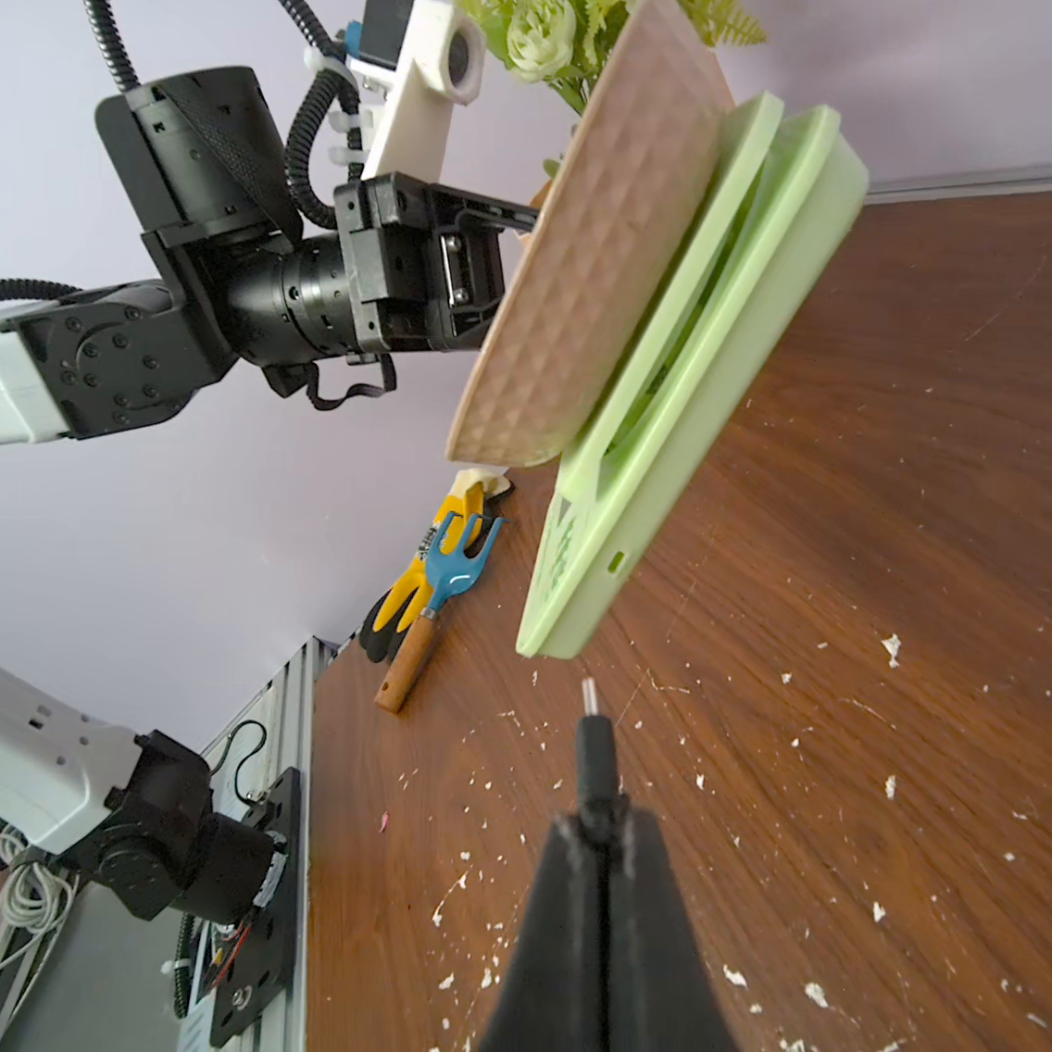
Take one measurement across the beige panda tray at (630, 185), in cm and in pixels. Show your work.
True size ≈ 3.5 cm
Edge pixels: (541, 215), (665, 270)
Apparent size = √((665 - 541)² + (270 - 215)²) = 136 px
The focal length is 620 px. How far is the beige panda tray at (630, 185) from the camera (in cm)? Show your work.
Depth = focal length · true size / apparent size = 620 · 3.5 / 136 = 16.0 cm
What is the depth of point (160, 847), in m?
0.44
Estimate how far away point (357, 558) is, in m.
0.74
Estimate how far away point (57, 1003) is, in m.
0.61
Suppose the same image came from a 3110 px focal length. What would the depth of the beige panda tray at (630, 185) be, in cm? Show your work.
Depth = focal length · true size / apparent size = 3110 · 3.5 / 136 = 80.0 cm
